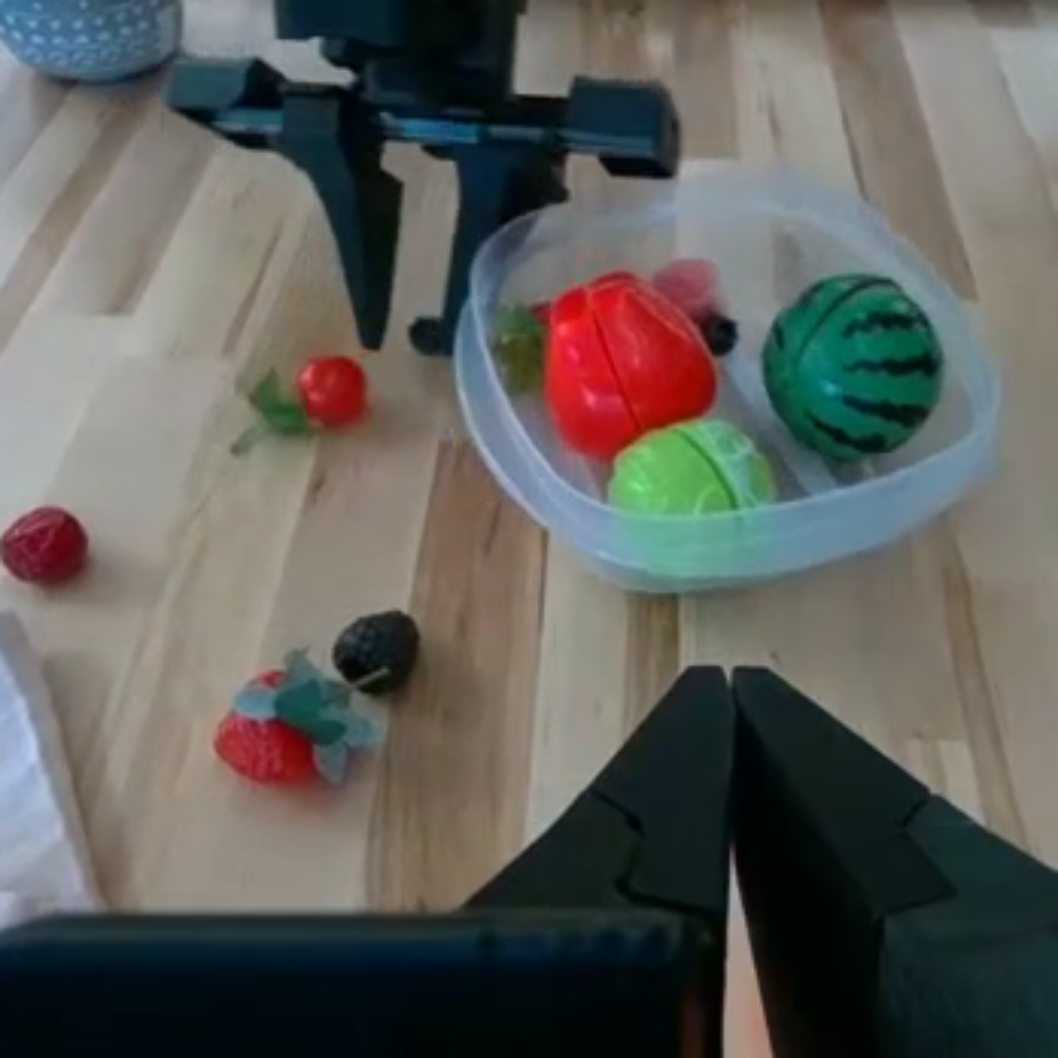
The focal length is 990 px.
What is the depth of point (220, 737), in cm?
28.0
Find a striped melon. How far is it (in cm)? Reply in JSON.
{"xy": [852, 357], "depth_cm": 31.0}
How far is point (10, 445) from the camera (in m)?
0.358
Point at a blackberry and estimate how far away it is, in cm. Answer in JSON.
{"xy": [375, 655], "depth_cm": 29.3}
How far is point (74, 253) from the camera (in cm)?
42.6
